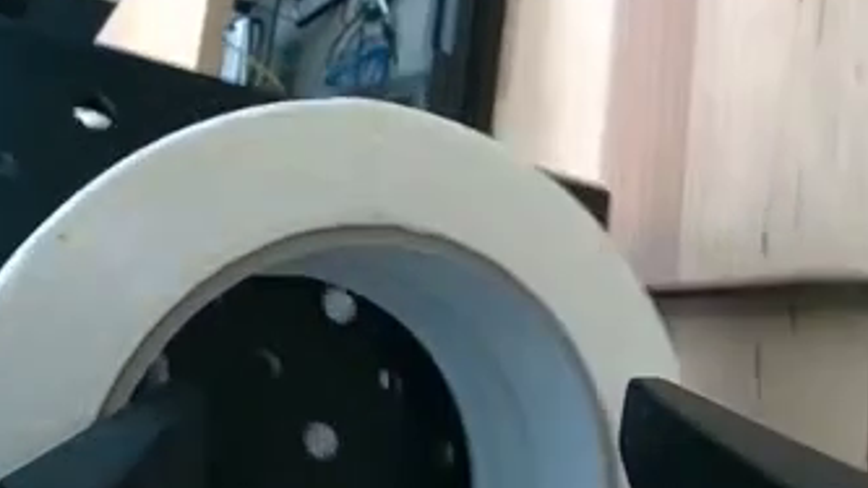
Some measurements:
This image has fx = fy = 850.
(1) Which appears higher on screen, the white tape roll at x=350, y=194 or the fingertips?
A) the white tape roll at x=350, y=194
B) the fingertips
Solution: A
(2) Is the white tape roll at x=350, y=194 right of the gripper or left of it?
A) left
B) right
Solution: A
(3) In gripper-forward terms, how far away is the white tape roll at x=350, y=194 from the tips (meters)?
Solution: 0.010 meters
